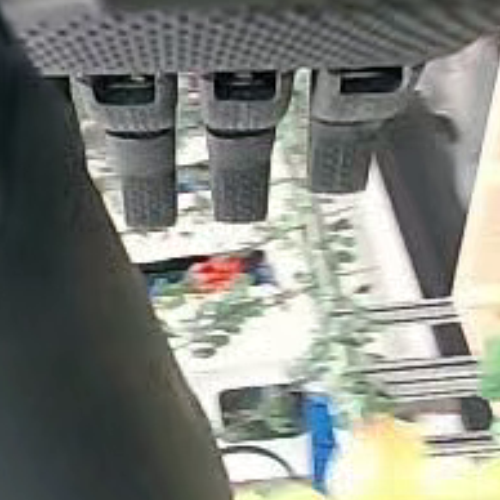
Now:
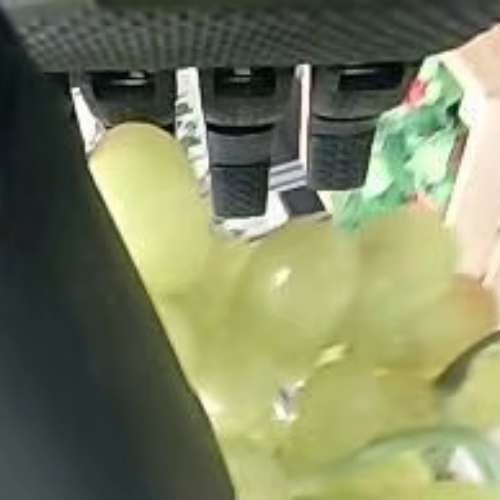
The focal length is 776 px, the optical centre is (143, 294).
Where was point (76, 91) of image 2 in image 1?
on the gripper
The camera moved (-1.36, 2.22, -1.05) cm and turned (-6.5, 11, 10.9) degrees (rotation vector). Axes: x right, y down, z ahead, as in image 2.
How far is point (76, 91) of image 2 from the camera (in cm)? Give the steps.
Match in image 1: it moves with the camera, so can't triangulate
Depth ≈ 11.7 cm
